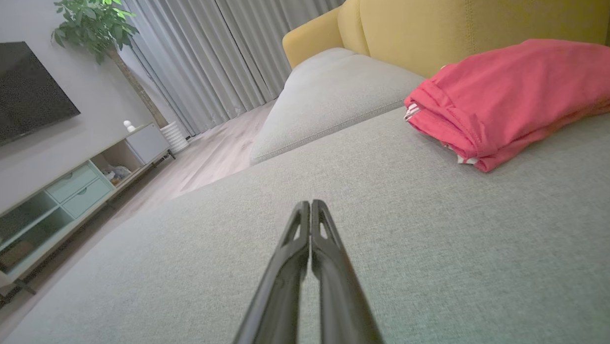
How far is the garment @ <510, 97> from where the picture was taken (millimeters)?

It's 229 mm away.

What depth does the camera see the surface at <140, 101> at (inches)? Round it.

Close to 127 in.

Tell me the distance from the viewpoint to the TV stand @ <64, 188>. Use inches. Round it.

About 69 in from the camera.

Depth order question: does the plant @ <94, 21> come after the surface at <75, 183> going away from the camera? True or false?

True.

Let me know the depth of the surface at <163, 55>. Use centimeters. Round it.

Somewhere near 349 cm.

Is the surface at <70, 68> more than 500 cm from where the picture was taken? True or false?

False.

